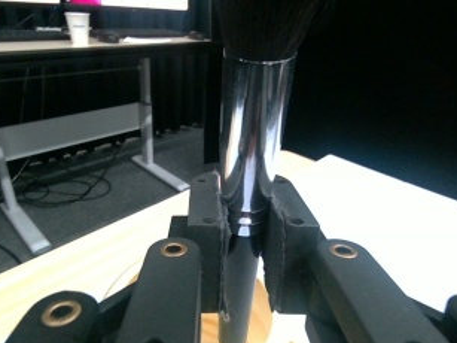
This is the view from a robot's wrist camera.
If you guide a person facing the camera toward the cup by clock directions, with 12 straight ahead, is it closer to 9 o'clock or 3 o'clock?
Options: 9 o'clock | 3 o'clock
3 o'clock
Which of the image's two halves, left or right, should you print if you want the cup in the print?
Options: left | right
left
